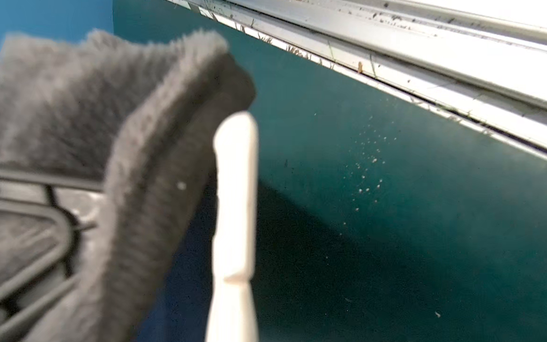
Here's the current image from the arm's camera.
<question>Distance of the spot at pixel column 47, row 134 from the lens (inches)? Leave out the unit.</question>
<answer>2.5</answer>
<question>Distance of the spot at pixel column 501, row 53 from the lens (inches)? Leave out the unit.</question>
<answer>5.4</answer>
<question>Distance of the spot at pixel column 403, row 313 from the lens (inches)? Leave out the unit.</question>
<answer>6.3</answer>
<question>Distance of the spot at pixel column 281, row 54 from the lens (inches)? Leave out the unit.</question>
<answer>8.9</answer>
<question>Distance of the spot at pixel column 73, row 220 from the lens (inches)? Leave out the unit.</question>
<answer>2.4</answer>
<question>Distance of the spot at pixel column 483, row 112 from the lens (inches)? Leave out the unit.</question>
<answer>5.6</answer>
